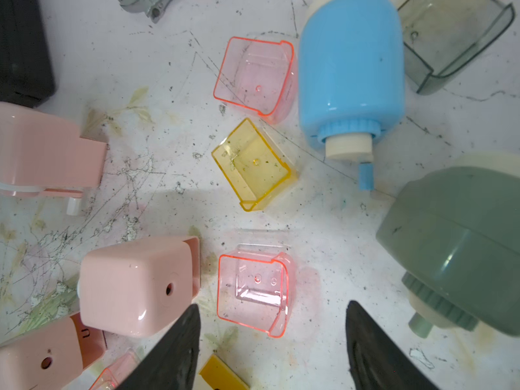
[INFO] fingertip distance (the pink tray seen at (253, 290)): 0.118 meters.
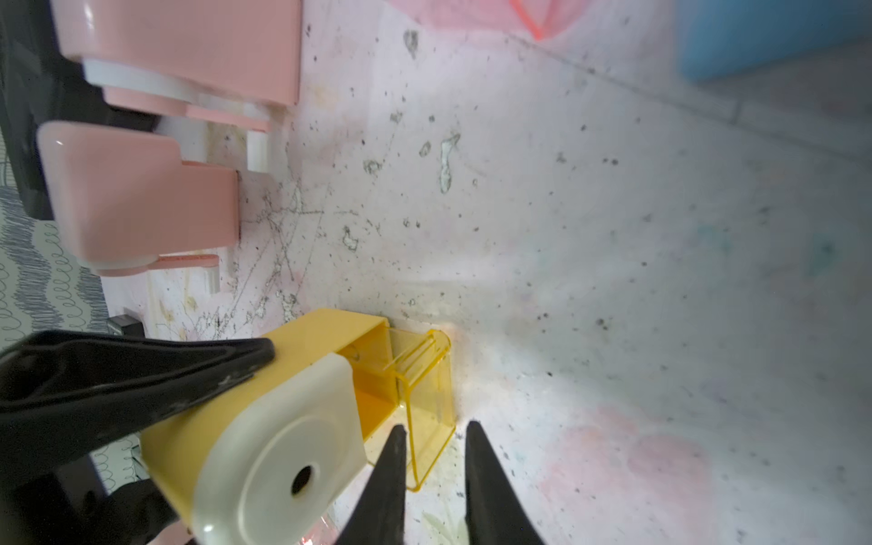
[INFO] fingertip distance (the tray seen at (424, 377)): 0.030 meters.
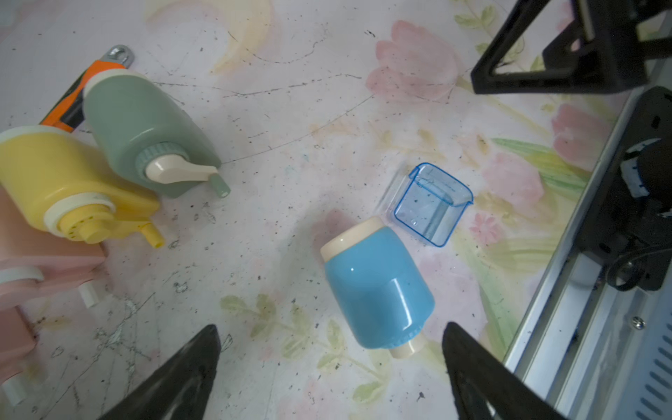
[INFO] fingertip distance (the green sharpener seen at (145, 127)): 0.174 meters.
